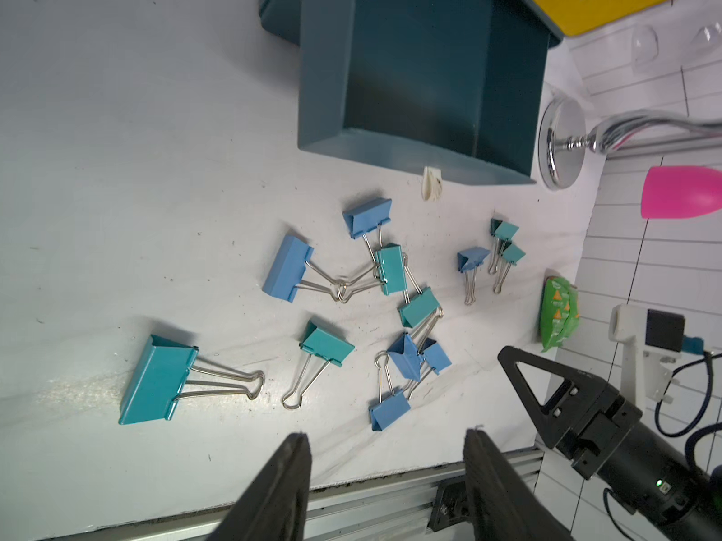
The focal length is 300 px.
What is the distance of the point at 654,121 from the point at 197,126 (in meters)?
0.61

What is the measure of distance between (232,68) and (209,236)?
121mm

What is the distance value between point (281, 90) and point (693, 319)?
0.83 m

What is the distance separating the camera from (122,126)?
20.7 centimetres

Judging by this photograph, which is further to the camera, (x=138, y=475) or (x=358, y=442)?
(x=358, y=442)

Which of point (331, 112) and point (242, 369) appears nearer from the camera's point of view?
point (331, 112)

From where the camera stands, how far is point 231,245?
25.3 centimetres

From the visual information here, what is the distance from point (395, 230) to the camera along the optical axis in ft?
1.15

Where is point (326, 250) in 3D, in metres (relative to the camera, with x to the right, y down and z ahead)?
(-0.032, -0.018, 0.303)

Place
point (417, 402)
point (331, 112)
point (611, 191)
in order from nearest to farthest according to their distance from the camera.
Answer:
1. point (331, 112)
2. point (417, 402)
3. point (611, 191)

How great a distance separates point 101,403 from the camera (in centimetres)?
22.0

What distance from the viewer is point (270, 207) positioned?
266mm

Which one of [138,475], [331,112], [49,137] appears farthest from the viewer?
[138,475]

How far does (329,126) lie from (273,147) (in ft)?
0.41

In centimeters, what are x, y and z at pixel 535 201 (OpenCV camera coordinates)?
(31.7, -11.7, 53.1)

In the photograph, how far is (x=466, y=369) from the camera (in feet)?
1.54

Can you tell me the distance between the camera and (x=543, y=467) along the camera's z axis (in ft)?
2.33

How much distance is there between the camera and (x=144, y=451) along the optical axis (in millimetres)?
237

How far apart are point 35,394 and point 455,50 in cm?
37.7

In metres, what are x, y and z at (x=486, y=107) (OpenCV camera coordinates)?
(0.117, -0.142, 0.276)

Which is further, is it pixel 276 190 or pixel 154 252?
pixel 276 190

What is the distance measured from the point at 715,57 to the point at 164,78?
80.9 cm

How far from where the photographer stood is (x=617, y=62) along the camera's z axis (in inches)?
21.57
